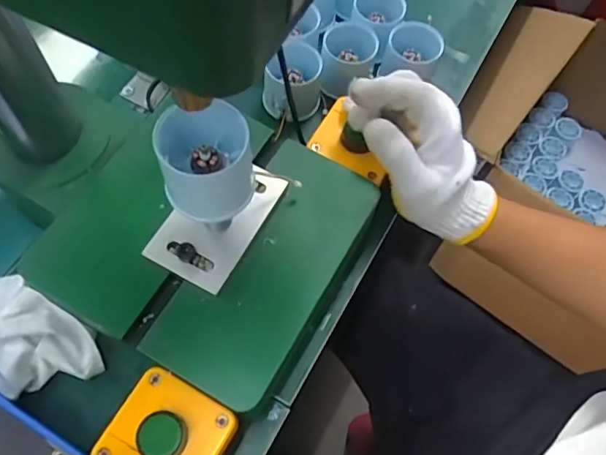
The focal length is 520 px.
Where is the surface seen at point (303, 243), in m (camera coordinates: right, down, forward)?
(0.000, 0.011, 0.371)

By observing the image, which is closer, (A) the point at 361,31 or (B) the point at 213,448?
(B) the point at 213,448

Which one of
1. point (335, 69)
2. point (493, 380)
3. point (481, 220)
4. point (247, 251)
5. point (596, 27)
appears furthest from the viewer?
point (596, 27)

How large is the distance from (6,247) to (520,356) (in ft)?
1.728

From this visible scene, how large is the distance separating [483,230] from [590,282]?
0.099 meters

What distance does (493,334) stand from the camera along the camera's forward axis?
603 mm

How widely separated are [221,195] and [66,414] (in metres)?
0.213

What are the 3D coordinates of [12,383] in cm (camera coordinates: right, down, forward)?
(-20.6, 11.1, 36.5)

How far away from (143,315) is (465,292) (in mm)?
672

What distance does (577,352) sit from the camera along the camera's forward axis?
2.691 ft

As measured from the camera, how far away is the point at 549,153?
1125 millimetres

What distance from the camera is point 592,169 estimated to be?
1149 millimetres

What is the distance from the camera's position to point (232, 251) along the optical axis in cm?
35.5

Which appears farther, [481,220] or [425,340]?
[425,340]

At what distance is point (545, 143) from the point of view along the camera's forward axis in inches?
44.76

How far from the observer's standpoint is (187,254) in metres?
0.348

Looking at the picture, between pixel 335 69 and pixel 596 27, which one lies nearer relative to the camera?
pixel 335 69

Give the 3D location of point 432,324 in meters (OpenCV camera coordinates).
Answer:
(0.145, 0.108, 0.577)

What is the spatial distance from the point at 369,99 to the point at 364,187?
0.065 metres

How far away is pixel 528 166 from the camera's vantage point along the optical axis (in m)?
1.099

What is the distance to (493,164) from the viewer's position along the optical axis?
846 millimetres

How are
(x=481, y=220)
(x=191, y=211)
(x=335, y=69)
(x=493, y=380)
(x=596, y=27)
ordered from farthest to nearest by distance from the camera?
1. (x=596, y=27)
2. (x=493, y=380)
3. (x=335, y=69)
4. (x=481, y=220)
5. (x=191, y=211)

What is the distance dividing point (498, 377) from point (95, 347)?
39.3cm
